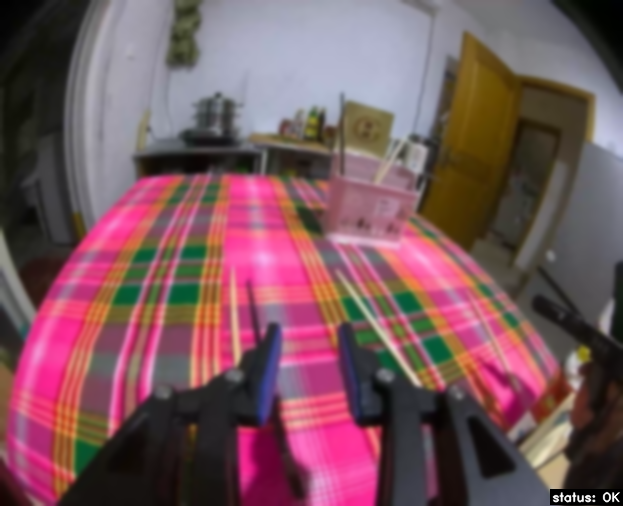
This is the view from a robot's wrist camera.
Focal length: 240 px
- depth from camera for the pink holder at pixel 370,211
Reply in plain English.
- Looks like 371 mm.
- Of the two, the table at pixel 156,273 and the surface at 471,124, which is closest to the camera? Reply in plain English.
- The table at pixel 156,273 is the nearer one.
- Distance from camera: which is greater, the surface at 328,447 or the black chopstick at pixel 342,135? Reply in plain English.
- The black chopstick at pixel 342,135 is further.
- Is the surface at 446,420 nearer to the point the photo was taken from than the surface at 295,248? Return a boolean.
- true
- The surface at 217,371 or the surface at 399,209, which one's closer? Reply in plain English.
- Should be the surface at 217,371.
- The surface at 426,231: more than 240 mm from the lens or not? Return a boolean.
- true
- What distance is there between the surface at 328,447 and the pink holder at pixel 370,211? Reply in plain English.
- About 333 mm apart.
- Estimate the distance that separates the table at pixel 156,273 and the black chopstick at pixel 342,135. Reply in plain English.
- Close to 332 mm.
